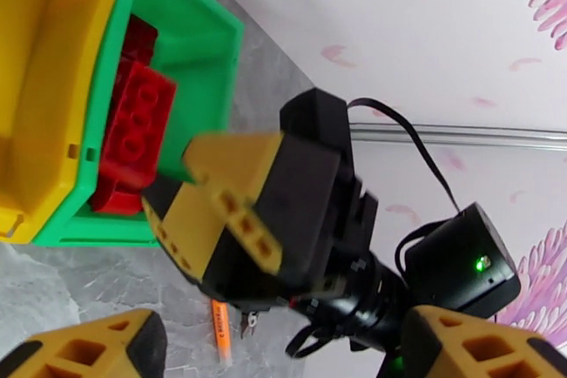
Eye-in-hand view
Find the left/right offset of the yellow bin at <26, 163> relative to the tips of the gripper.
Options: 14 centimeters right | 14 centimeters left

14 centimeters left

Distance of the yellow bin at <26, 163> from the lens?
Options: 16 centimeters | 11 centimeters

16 centimeters

